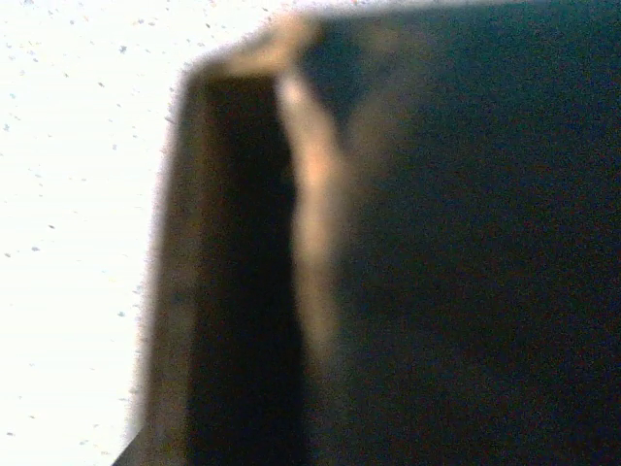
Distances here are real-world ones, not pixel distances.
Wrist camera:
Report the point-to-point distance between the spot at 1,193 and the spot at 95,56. 84 mm
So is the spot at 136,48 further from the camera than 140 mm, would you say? yes
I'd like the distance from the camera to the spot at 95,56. 197 mm
